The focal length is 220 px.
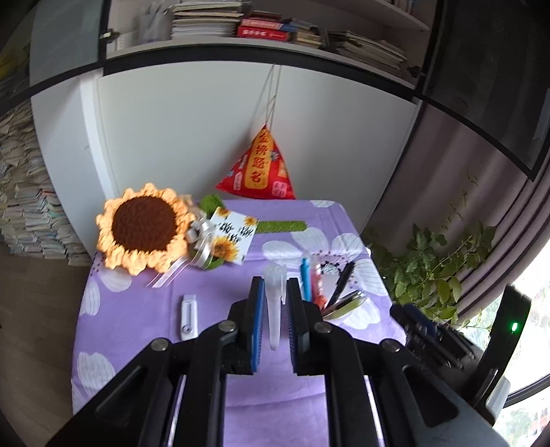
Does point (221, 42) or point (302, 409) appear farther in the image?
point (221, 42)

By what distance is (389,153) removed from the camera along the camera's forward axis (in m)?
0.74

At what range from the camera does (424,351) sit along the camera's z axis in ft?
0.40

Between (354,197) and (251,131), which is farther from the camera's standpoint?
(354,197)

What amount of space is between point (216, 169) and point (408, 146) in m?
0.77

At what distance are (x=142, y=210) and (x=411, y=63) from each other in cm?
95.7

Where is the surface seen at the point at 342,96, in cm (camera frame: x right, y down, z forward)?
(20.1, -38.3, 56.4)

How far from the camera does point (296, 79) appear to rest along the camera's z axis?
0.51 m

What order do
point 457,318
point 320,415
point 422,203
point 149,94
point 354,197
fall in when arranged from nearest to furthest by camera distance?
point 320,415
point 149,94
point 457,318
point 422,203
point 354,197

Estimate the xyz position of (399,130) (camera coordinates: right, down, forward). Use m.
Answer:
(0.460, -0.347, 0.674)

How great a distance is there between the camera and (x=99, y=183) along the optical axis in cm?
51.9

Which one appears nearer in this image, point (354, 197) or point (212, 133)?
point (212, 133)

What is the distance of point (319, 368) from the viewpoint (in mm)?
67

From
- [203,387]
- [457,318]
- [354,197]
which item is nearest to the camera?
[203,387]

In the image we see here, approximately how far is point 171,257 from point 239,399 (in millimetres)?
250

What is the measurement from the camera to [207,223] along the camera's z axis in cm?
35.9

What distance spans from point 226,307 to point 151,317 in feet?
0.41

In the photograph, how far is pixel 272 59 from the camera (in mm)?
468

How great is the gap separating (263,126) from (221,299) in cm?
44.9

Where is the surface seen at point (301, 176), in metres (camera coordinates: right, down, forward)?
(0.091, -0.162, 0.753)

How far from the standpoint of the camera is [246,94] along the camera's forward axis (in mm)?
519

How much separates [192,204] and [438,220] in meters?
0.80

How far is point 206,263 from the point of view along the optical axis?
1.139ft
